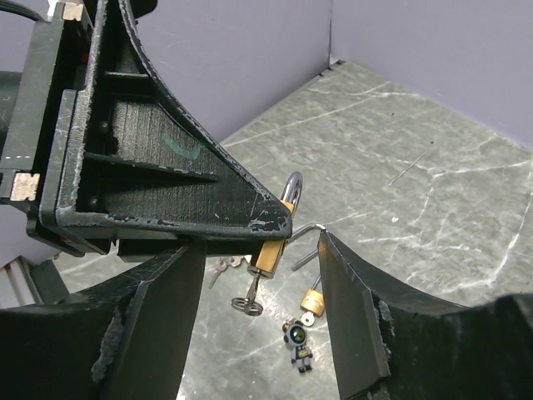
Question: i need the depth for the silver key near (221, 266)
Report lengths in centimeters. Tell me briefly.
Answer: About 48.1 centimeters.

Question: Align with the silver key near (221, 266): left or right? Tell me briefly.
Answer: Left for the silver key near (221, 266).

